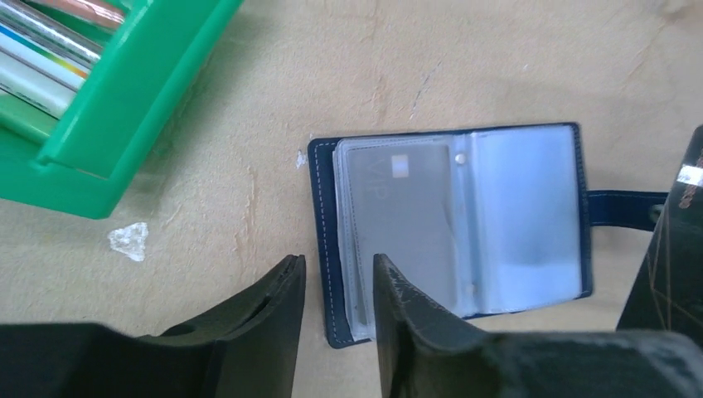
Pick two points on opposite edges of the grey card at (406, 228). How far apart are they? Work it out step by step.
Actual size ≈ 5.4 cm
Opposite edges: (352, 233), (454, 225)
Size in pixels = sqrt((454 - 352)^2 + (233 - 225)^2) = 102 px
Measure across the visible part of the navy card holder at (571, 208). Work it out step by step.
Actual size ≈ 9.8 cm
Opposite edges: (482, 128), (500, 312)
Size in pixels = sqrt((500 - 482)^2 + (312 - 128)^2) = 185 px
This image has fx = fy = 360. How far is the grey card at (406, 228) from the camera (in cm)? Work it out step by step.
Depth = focal length * actual size / size in pixels = 360 * 5.4 / 102 = 19.1 cm
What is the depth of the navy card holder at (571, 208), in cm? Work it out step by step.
Depth = focal length * actual size / size in pixels = 360 * 9.8 / 185 = 19.1 cm
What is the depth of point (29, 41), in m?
0.139
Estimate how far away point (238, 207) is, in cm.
16.9
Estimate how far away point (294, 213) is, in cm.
17.5
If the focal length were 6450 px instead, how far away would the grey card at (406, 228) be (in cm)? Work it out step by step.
Depth = focal length * actual size / size in pixels = 6450 * 5.4 / 102 = 341.5 cm
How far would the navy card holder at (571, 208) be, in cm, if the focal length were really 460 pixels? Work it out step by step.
Depth = focal length * actual size / size in pixels = 460 * 9.8 / 185 = 24.4 cm
